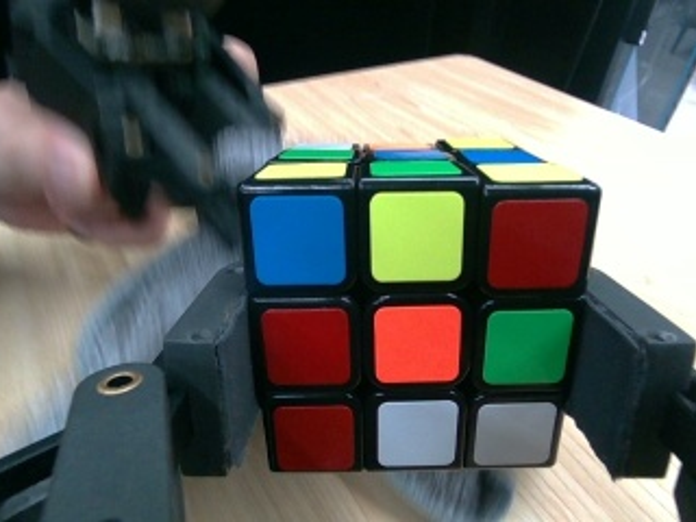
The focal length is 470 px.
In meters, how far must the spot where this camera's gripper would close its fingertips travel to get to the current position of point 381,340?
0.032

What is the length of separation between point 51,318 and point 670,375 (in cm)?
28.0

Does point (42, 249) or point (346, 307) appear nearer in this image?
point (346, 307)

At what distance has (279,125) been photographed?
18.5 cm

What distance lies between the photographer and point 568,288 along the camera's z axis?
0.258 ft

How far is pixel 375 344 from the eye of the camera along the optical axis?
0.082 metres

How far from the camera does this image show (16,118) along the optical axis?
0.553ft

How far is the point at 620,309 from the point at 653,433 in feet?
0.063

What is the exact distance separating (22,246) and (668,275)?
0.415 m

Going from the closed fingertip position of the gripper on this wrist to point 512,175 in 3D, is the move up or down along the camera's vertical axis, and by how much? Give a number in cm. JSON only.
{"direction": "up", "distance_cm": 2.1}

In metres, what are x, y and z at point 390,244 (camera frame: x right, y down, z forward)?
(0.007, -0.003, 0.077)

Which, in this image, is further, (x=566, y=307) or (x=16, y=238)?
(x=16, y=238)

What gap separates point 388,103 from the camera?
20.17 inches

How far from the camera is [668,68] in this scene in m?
1.662

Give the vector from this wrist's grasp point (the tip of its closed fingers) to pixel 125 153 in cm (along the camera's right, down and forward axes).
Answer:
(-7.7, -3.8, 2.6)

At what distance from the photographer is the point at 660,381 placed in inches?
2.62

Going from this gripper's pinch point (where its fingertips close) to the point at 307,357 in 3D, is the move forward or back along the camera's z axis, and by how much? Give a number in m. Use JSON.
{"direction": "back", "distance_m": 0.029}

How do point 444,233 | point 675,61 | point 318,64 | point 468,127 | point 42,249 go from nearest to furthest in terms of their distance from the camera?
point 444,233 < point 42,249 < point 468,127 < point 318,64 < point 675,61

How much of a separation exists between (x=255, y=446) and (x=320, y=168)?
0.156m

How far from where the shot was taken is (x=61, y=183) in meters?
0.154

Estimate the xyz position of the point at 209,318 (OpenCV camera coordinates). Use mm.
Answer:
(-22, 9, 75)

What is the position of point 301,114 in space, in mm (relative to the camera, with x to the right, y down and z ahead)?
(-47, -148, 479)

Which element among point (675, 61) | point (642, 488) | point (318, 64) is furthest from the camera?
point (675, 61)

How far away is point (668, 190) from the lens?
0.385 metres

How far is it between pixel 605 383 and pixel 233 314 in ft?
0.200

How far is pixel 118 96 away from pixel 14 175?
0.069m

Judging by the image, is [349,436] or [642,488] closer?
[349,436]
